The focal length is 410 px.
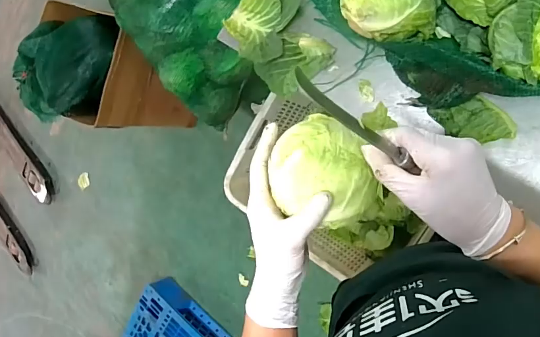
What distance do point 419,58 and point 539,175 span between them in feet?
0.816

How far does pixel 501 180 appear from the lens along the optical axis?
53.4 cm

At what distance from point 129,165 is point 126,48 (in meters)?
0.727

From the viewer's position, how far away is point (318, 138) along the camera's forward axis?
340 mm

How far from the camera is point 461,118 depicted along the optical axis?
0.551m

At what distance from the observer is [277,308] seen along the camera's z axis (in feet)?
1.218

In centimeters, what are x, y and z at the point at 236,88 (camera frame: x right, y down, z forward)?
(-8.3, -19.4, 97.2)

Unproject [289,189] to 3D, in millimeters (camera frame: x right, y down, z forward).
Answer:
(17, 18, 350)

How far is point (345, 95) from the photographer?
0.631m

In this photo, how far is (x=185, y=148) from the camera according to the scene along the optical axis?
1.599 meters

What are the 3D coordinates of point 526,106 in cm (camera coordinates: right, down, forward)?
(37.2, -11.0, 51.6)

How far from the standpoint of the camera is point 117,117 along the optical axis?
3.961 ft

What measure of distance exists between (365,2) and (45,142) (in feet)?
6.620

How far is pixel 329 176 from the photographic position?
332 millimetres

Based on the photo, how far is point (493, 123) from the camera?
1.695 feet
